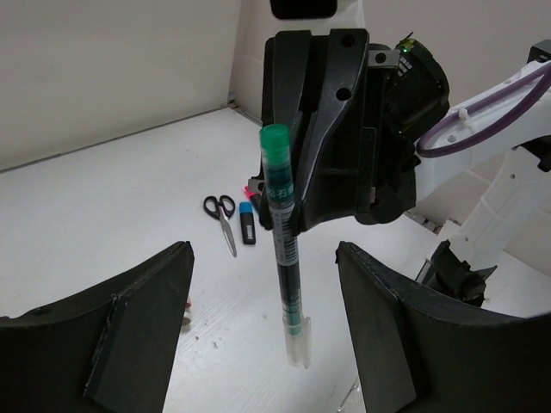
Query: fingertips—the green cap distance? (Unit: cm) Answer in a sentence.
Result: It measures 6.0 centimeters.
